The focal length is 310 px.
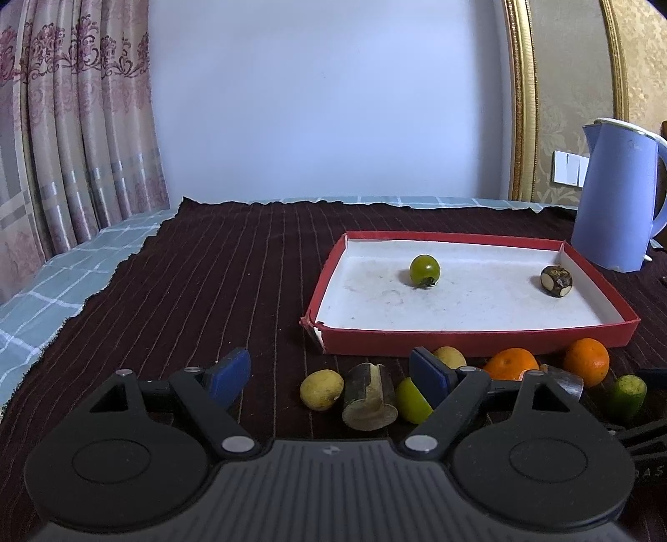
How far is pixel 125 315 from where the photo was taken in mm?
311

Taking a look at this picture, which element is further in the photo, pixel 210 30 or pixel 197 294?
pixel 210 30

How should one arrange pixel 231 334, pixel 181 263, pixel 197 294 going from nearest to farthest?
1. pixel 231 334
2. pixel 197 294
3. pixel 181 263

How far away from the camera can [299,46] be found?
75.7cm

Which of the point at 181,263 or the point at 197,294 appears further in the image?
the point at 181,263

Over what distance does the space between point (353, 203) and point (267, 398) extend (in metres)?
0.50

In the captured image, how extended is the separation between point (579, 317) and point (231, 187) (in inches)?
41.69

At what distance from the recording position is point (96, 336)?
27.3 cm

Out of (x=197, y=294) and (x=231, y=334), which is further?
(x=197, y=294)

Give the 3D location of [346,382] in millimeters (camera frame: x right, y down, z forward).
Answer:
(10, 68, 195)

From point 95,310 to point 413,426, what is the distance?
0.39m

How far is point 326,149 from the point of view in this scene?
2.976 feet

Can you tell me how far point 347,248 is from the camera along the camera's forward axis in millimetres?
389

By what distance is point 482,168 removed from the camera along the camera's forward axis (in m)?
0.81

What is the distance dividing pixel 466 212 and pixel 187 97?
993 millimetres

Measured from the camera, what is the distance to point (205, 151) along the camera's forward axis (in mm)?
987

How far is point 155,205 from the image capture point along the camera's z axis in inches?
43.42

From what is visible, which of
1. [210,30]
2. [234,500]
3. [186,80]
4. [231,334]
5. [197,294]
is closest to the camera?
[234,500]

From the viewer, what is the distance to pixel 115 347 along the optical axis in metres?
0.26

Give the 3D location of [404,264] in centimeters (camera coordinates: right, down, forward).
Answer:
(9.1, -1.7, 37.9)

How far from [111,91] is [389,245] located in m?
1.10

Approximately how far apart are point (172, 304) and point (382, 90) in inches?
31.55

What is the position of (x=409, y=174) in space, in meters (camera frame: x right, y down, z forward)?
(0.240, -0.309, 0.887)
